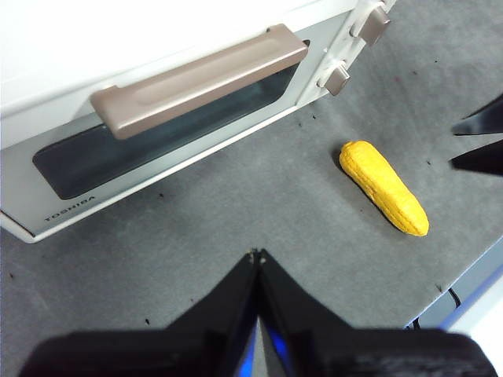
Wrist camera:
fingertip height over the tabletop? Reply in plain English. The tips are 23.8cm up.
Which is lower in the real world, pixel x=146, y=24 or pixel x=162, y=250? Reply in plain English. Pixel x=162, y=250 is lower.
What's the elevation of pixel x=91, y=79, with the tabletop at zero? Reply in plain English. Its height is 19.9cm.
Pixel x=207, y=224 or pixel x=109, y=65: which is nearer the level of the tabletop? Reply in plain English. Pixel x=207, y=224 is lower.
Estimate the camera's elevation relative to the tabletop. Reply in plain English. It's 36.0cm up.
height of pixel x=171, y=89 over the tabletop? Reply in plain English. Its height is 19.1cm.
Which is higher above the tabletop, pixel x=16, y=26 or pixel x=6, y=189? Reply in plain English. It's pixel x=16, y=26.
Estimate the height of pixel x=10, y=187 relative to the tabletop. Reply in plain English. Its height is 12.6cm.
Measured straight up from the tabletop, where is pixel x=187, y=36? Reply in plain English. Its height is 20.3cm.
